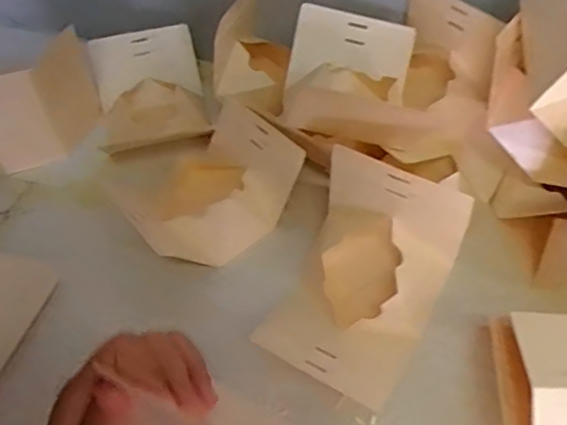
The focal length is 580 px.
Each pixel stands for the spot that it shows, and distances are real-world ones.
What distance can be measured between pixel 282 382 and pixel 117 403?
24.7 cm

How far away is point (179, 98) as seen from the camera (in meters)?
0.704

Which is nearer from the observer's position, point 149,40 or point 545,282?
point 545,282

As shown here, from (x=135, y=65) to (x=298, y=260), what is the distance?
14.07 inches

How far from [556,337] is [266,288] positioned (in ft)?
0.806

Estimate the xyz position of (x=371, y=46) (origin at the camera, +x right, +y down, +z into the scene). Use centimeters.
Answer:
(9.4, -17.7, 61.8)

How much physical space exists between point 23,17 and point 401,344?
709mm

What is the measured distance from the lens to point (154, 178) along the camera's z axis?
659mm

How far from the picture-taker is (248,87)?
686 mm

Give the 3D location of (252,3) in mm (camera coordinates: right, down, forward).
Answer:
(-35, -237, 657)

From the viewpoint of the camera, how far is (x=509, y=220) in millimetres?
597

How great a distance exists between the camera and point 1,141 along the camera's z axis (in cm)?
70.4

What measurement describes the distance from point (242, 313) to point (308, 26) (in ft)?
1.000

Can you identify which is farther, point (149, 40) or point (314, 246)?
point (149, 40)

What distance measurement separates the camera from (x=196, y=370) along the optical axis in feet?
0.981

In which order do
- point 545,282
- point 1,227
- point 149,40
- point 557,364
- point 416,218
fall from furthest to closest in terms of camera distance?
point 149,40, point 1,227, point 545,282, point 416,218, point 557,364

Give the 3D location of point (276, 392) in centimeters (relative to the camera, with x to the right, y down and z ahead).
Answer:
(-0.6, 14.9, 48.2)

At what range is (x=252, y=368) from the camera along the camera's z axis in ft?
1.603

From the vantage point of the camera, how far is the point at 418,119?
545mm

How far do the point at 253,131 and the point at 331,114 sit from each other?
110 mm

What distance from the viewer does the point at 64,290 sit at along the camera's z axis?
1.822ft

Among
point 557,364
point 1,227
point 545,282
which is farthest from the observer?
point 1,227

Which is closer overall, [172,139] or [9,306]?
[9,306]
